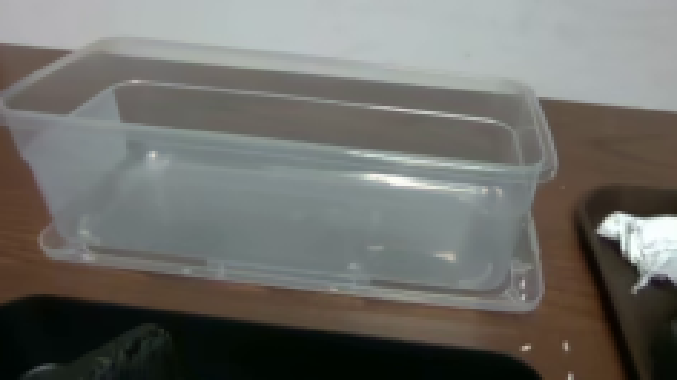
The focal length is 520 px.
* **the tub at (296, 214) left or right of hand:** left
